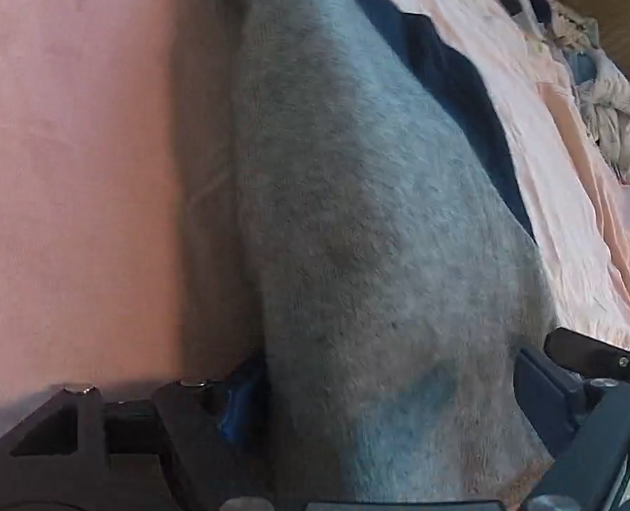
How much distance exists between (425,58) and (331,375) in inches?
8.73

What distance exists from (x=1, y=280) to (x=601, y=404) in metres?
0.13

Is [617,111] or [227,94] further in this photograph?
[617,111]

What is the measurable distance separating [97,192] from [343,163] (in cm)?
7.0

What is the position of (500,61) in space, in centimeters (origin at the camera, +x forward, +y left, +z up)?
(56.0, -21.4, 23.0)

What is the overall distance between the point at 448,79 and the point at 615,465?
265 millimetres

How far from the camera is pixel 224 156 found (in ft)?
0.60

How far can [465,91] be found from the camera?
29.5 centimetres

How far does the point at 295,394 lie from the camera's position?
0.395ft

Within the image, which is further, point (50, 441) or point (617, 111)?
point (617, 111)

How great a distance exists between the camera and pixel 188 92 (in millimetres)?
180

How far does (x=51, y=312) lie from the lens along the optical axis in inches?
4.67

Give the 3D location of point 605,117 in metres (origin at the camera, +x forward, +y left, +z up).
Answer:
(1.258, -0.798, 0.384)

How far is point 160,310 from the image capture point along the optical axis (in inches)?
5.60

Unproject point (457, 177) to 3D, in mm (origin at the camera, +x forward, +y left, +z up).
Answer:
(175, -49, 27)

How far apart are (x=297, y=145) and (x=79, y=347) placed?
0.08 meters

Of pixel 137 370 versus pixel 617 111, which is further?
pixel 617 111

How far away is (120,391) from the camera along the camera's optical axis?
12.4 cm

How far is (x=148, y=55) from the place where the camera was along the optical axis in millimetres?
171

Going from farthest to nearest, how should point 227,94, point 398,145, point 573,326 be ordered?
point 573,326 > point 227,94 > point 398,145

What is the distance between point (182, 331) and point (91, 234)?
0.121ft

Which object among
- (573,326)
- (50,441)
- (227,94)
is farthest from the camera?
(573,326)

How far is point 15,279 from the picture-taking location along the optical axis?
114 millimetres
